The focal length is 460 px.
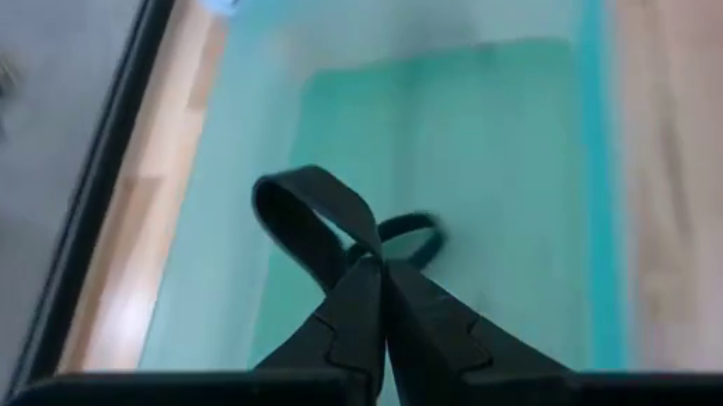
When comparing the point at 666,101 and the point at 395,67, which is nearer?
the point at 666,101

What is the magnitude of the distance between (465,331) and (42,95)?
2609 millimetres

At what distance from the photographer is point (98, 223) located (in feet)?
1.08

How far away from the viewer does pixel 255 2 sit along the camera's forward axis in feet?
1.14

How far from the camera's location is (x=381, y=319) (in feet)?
0.27

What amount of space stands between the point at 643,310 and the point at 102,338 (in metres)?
0.31

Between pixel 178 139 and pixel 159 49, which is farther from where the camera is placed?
pixel 159 49

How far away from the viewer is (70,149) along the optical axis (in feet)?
6.07

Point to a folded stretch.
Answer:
(353, 245)

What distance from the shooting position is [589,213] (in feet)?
0.69

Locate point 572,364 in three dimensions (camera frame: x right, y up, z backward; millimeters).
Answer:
(87, -67, -191)

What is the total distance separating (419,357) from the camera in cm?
7.6

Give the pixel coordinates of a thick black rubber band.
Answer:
(301, 209)

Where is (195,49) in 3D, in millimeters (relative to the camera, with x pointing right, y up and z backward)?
(-137, 127, -366)

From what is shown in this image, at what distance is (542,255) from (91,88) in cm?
223.4

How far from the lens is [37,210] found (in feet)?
5.88

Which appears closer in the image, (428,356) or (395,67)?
(428,356)

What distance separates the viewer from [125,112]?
35.7 centimetres

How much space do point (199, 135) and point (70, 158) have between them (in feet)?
6.12
